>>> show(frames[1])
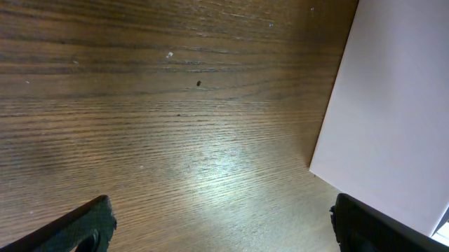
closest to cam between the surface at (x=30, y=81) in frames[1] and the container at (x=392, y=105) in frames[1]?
the surface at (x=30, y=81) in frames[1]

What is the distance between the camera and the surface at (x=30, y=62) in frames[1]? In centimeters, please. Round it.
8cm

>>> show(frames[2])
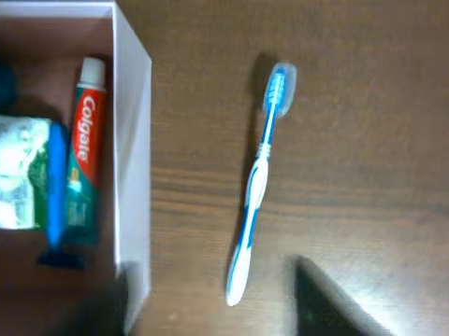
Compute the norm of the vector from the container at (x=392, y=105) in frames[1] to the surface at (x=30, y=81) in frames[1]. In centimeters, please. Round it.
20cm

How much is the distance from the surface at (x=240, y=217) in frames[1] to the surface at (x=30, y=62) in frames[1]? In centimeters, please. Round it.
17cm

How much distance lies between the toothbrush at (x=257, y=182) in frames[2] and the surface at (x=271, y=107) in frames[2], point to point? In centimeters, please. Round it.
6cm

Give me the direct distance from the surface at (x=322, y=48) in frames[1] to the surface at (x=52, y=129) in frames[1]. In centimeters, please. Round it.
17cm

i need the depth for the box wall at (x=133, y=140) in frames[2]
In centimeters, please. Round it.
19cm

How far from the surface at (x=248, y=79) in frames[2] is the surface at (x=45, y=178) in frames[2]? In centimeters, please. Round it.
18cm

